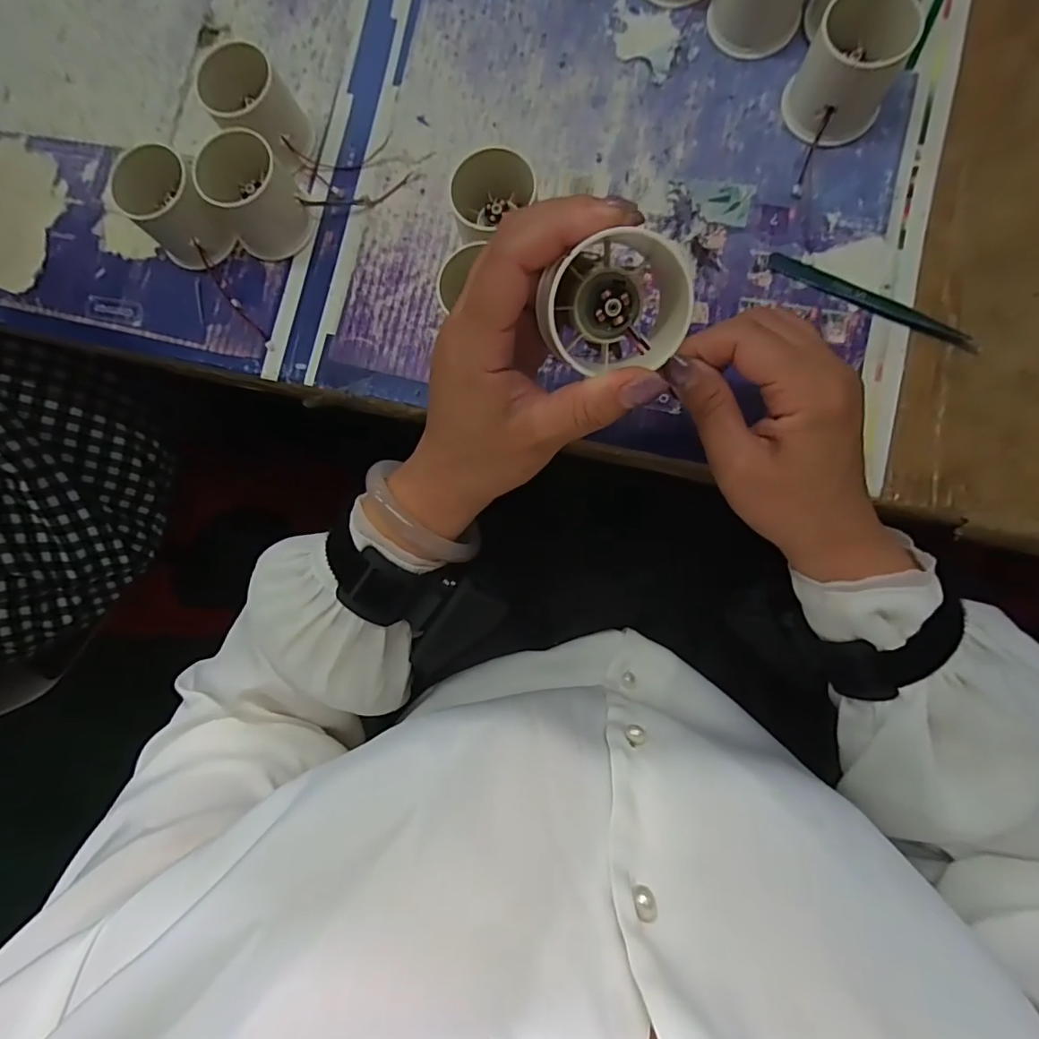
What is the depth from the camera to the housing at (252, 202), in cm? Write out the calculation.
Edges: (210, 139), (297, 253)
Actual size across the view: about 9.2 cm
Apparent size = sqrt((297 - 210)^2 + (253 - 139)^2) = 143 px
Focal length: about 520 px
Depth = focal length * actual size / apparent size = 520 * 9.2 / 143 = 33.5 cm
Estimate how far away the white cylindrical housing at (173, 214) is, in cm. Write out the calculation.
Edges: (125, 152), (214, 266)
Actual size across the view: about 9.4 cm
Apparent size = sqrt((214 - 125)^2 + (266 - 152)^2) = 145 px
Depth = focal length * actual size / apparent size = 520 * 9.4 / 145 = 33.7 cm
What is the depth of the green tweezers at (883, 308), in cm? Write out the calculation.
Edges: (767, 259), (975, 346)
Actual size across the view: about 13.4 cm
Apparent size = sqrt((975 - 767)^2 + (346 - 259)^2) = 225 px
Depth = focal length * actual size / apparent size = 520 * 13.4 / 225 = 31.0 cm
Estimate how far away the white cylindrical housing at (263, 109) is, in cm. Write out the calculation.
Edges: (212, 48), (298, 169)
Actual size across the view: about 9.6 cm
Apparent size = sqrt((298 - 212)^2 + (169 - 48)^2) = 148 px
Depth = focal length * actual size / apparent size = 520 * 9.6 / 148 = 33.7 cm
